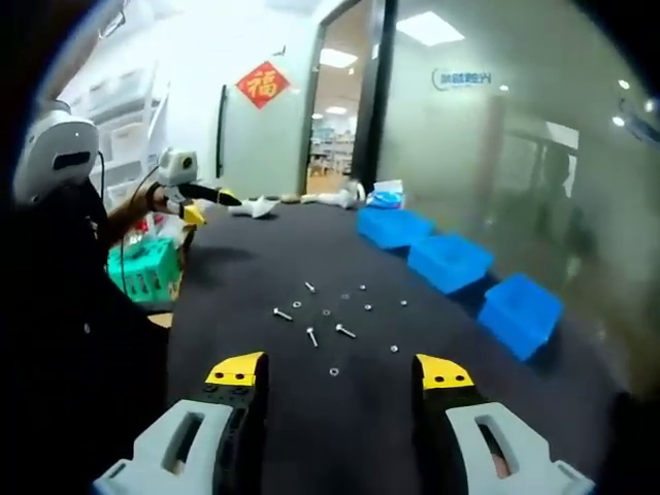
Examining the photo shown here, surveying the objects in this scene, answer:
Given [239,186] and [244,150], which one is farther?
[239,186]

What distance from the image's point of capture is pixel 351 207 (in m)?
0.739

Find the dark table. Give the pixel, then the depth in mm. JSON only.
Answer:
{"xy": [433, 340], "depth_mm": 244}

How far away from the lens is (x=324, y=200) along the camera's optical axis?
2.443 feet

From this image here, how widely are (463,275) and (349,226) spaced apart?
12.93 inches

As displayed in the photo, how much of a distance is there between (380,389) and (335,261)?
0.253m

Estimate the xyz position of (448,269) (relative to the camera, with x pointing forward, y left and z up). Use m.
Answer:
(0.323, -0.173, -0.025)

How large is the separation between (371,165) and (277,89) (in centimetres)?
119.1

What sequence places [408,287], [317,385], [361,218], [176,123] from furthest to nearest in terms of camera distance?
[176,123] → [361,218] → [408,287] → [317,385]

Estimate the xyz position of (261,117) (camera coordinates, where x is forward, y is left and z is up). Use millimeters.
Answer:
(1412, 635, 1097)

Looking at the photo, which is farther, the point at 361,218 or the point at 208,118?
the point at 208,118

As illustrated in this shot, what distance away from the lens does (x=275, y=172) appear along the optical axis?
1687 millimetres

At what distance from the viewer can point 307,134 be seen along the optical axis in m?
1.616

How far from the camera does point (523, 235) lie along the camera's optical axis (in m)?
0.416

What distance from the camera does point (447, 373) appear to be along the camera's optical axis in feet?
0.257

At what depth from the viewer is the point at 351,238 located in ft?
1.640

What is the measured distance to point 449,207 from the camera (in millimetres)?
631

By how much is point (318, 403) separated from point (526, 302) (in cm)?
40.1
